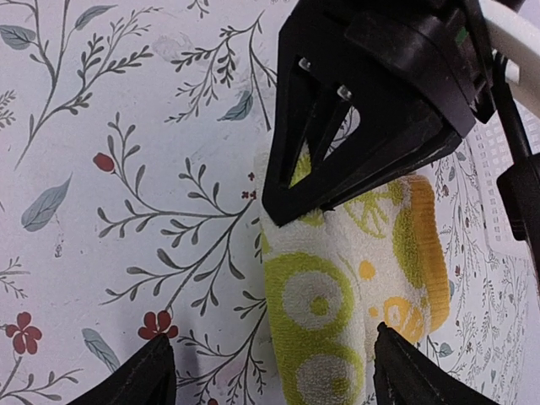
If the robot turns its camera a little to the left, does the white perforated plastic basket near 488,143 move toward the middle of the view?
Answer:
No.
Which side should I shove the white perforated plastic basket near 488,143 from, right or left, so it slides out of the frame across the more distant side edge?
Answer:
Right.
